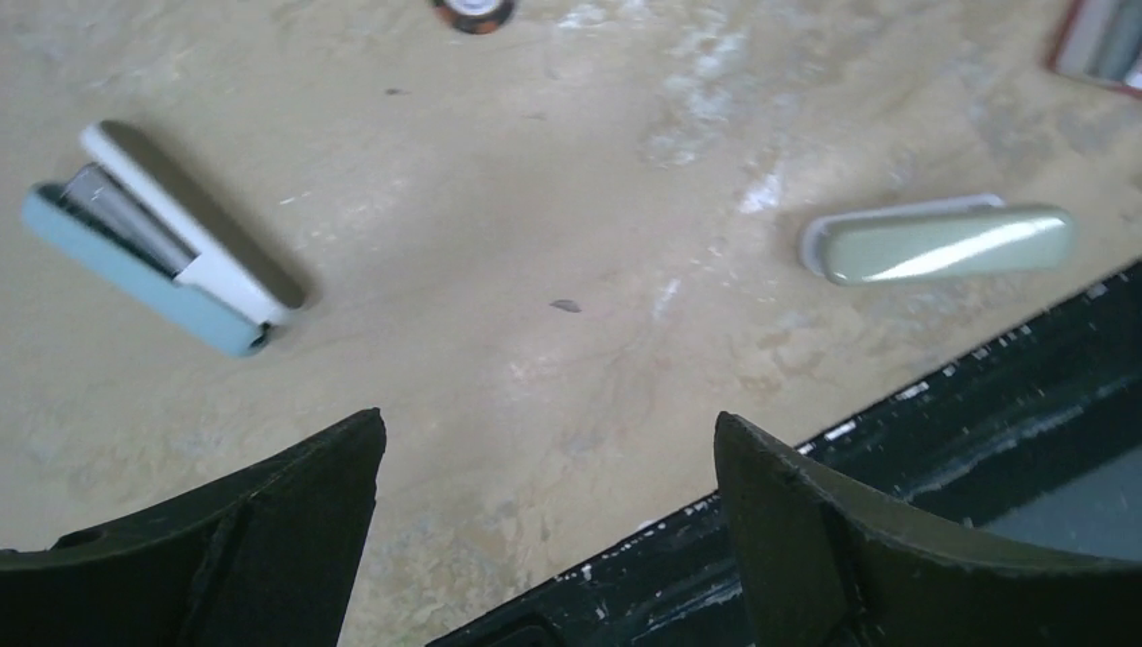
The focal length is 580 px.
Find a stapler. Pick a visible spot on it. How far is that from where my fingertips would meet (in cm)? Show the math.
Where the fingertips would meet: at (548, 423), depth: about 14.8 cm
Stapler: at (128, 219), depth: about 23.4 cm
Forward = object depth - fingertip depth = 23.4 - 14.8 = 8.6 cm
Right of the fingertips: about -17.7 cm
Down from the fingertips: about -6.9 cm
Total distance = sqrt(forward^2 + right^2 + down^2) = sqrt(8.6^2 + (-17.7)^2 + (-6.9)^2) = 20.9 cm
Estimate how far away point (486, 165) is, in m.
0.266
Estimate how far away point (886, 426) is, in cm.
33.0
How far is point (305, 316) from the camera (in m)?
0.280
